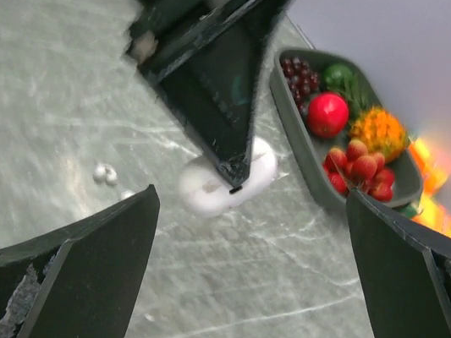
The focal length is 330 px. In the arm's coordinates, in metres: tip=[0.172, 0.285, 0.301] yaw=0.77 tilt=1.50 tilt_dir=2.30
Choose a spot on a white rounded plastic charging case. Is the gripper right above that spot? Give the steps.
White rounded plastic charging case: at (204, 192)
Where the gripper would land: (143, 310)
Error right in the image: about -0.008 m (measured parallel to the ground, though from here the point appears right of the landing spot)
Error up in the image: about 0.026 m
Image right, in the arm's axes = (cos(yaw), sin(yaw)) = (cos(0.77), sin(0.77)) = (0.718, 0.696)
Image up, in the arm's axes = (-sin(yaw), cos(yaw)) = (-0.696, 0.718)
Move = error right * image right + error up * image up = -0.008 * (0.718, 0.696) + 0.026 * (-0.696, 0.718) = (-0.024, 0.013) m
Target = tip + move = (0.172, 0.285) + (-0.024, 0.013) = (0.148, 0.298) m
Distance to move = sqrt((-0.024)^2 + 0.013^2) = 0.027 m
Lined up (within 0.02 m)? 0.027 >= 0.02, so no
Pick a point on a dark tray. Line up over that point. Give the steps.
Dark tray: at (310, 149)
Where the gripper would land: (143, 310)
Error right in the image: about 0.203 m
Error up in the image: about 0.248 m
Image right, in the arm's axes = (cos(yaw), sin(yaw)) = (cos(0.77), sin(0.77)) = (0.718, 0.696)
Image up, in the arm's axes = (-sin(yaw), cos(yaw)) = (-0.696, 0.718)
Move = error right * image right + error up * image up = 0.203 * (0.718, 0.696) + 0.248 * (-0.696, 0.718) = (-0.027, 0.319) m
Target = tip + move = (0.172, 0.285) + (-0.027, 0.319) = (0.145, 0.604) m
Distance to move = sqrt((-0.027)^2 + 0.319^2) = 0.320 m
Lined up before moving (within 0.02 m)? 0.320 >= 0.02, so no
